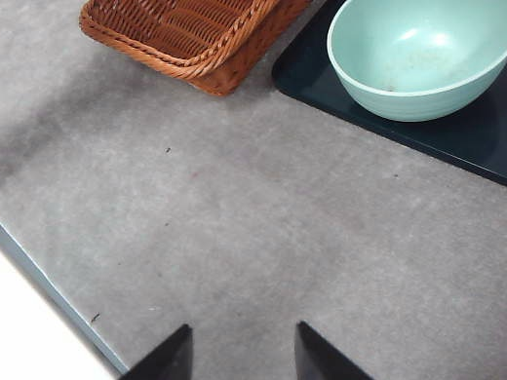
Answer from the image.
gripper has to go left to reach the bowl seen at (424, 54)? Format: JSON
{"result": false}
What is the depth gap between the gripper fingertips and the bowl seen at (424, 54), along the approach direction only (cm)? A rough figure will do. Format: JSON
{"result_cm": 26}
